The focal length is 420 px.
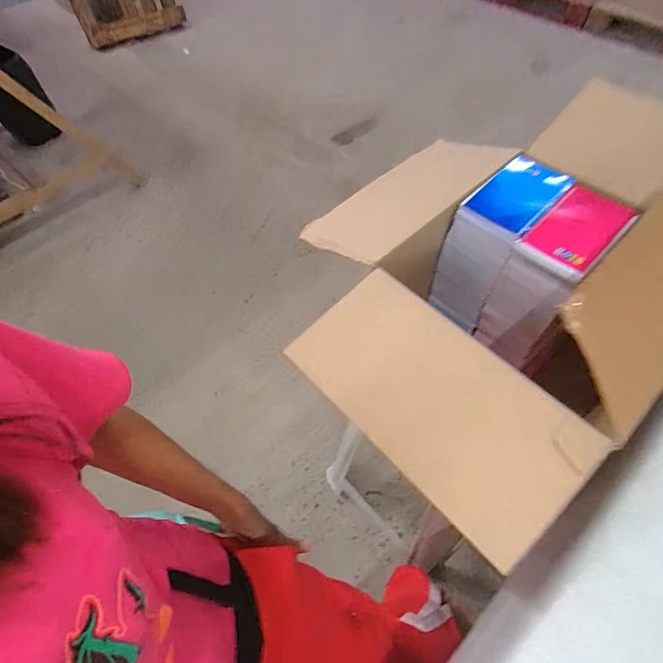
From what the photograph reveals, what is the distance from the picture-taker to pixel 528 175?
0.531 m

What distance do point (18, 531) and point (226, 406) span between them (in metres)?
1.153

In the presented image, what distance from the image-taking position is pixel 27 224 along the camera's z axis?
5.473ft

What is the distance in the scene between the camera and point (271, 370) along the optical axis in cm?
135.0

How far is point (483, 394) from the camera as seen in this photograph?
0.365 meters

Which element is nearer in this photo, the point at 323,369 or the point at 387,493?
the point at 323,369

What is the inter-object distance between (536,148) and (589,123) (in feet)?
0.198

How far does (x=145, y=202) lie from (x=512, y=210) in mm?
1661

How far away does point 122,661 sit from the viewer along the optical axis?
231 millimetres

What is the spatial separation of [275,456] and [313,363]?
867 mm

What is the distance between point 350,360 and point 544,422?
0.583 ft

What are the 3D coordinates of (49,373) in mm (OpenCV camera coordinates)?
(-169, 25, 252)

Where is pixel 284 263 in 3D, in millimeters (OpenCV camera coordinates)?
(-180, -259, 1598)

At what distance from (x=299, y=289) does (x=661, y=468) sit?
1.244m

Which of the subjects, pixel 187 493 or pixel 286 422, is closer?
pixel 187 493

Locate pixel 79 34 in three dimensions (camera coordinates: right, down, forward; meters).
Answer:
(-1.305, -1.541, 2.177)

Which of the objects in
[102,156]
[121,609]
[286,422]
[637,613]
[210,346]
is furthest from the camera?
[102,156]

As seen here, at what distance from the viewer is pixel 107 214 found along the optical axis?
174.0cm

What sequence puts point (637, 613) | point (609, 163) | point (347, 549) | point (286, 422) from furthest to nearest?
point (286, 422) → point (347, 549) → point (609, 163) → point (637, 613)

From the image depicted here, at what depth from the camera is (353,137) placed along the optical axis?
2.122 metres

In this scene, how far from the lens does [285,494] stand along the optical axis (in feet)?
3.802

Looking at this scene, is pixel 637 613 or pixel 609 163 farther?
pixel 609 163

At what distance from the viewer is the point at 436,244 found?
1.828ft
